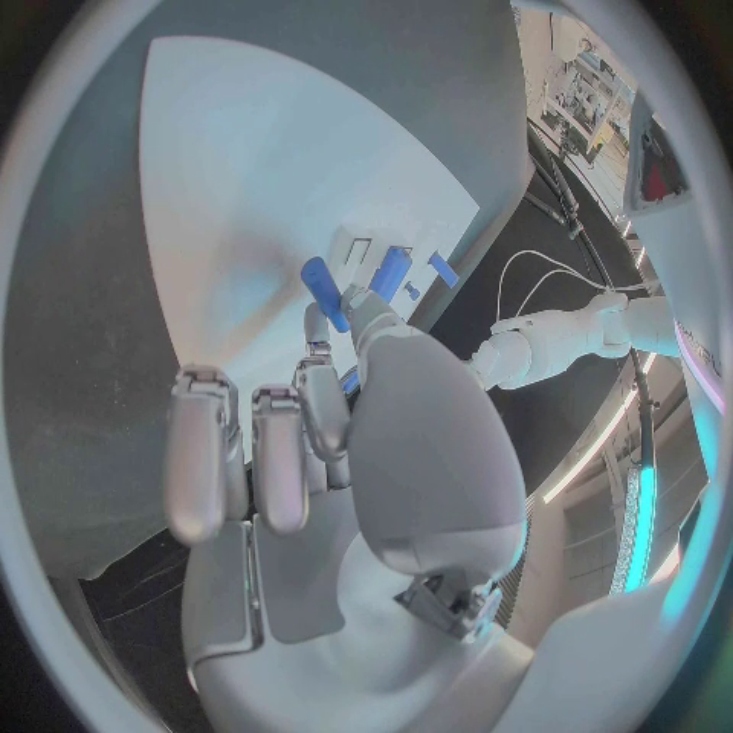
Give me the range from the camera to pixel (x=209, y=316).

10.2 centimeters.

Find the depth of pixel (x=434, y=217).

20.2 centimeters.

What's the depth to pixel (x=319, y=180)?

9.5 centimeters.

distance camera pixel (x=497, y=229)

48.5 centimeters.

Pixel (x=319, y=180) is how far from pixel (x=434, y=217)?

16.0 centimeters.

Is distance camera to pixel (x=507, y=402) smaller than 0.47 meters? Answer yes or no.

No.

